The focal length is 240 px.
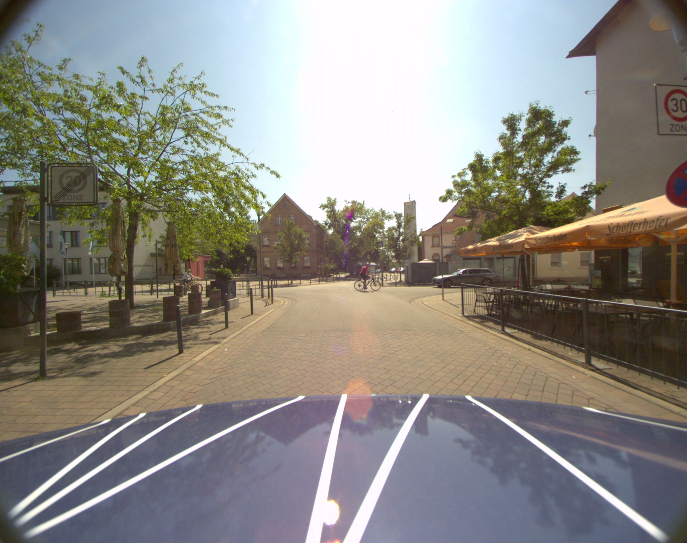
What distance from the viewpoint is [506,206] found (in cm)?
891

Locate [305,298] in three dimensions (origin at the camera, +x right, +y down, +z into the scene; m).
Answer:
(-2.10, 1.33, 13.05)

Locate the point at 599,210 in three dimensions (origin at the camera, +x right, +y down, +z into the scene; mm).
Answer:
(12038, -3011, 11387)

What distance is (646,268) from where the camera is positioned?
9.53 meters

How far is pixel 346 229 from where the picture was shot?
4399 cm

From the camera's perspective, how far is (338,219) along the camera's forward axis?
45.0 meters

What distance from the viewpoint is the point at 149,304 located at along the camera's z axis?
34.7 feet

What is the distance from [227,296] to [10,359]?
487 centimetres

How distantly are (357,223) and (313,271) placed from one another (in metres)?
14.8

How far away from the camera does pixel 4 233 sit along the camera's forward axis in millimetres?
7727

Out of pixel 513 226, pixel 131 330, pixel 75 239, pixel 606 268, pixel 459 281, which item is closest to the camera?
pixel 131 330

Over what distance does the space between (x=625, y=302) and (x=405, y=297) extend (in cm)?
872

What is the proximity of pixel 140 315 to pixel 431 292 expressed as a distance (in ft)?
49.1

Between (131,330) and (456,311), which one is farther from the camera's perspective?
(456,311)

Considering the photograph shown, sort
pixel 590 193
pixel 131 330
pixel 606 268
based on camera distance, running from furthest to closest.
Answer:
pixel 606 268, pixel 590 193, pixel 131 330

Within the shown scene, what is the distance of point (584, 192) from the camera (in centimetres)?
816

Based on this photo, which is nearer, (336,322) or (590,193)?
(336,322)

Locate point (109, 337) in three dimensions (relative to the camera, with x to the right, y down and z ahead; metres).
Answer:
(-5.23, 1.41, 5.35)

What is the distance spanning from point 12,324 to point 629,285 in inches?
816

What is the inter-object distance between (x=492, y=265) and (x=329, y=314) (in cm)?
2029

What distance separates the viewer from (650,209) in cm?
432

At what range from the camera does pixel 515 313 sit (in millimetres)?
6557

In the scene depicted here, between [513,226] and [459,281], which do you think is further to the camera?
[459,281]
